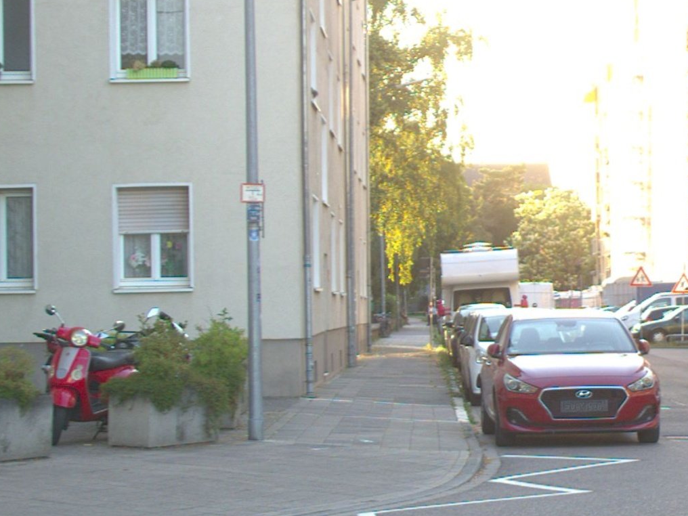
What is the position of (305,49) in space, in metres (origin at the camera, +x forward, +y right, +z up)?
(34.54, -0.57, 3.08)

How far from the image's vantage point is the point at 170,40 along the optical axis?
3493cm

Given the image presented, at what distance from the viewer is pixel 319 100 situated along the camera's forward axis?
34742 millimetres

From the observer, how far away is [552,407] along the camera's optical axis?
24.4 metres

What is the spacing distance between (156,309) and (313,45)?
4544 mm

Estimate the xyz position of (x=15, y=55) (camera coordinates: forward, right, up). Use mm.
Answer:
(35016, -4908, 3007)

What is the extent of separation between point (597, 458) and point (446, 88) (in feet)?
172

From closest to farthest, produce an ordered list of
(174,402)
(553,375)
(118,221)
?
(174,402), (553,375), (118,221)

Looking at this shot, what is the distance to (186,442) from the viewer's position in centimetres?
2311

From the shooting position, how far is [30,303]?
34.9m

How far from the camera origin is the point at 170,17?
34950mm

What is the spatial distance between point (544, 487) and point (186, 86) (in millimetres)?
15035

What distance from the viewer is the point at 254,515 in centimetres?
1871

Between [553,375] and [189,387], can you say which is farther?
[553,375]

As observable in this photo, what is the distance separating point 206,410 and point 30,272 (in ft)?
40.2

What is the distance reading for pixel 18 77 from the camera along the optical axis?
34.9m

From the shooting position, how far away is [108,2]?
114ft

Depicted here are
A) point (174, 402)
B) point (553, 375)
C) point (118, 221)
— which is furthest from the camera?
point (118, 221)

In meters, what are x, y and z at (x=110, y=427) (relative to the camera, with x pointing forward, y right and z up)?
(23.59, -2.36, -1.70)

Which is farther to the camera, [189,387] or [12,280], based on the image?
[12,280]

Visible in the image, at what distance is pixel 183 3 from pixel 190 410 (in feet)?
43.3

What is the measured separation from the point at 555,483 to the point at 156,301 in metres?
14.0
